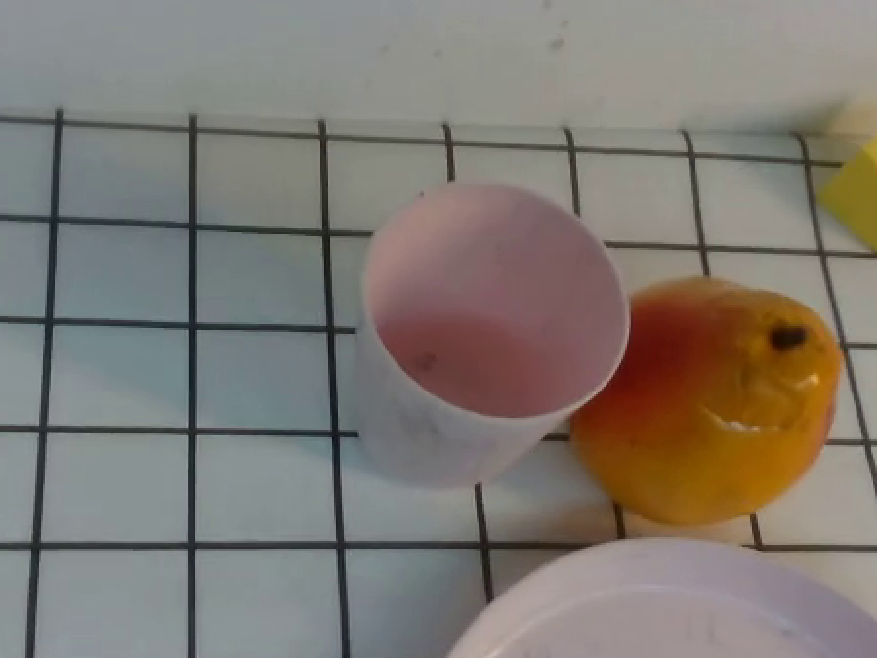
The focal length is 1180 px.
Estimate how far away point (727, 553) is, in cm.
40.3
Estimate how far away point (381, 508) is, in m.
0.413
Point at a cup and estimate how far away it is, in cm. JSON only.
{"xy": [493, 330], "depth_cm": 42.0}
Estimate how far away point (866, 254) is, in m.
0.486
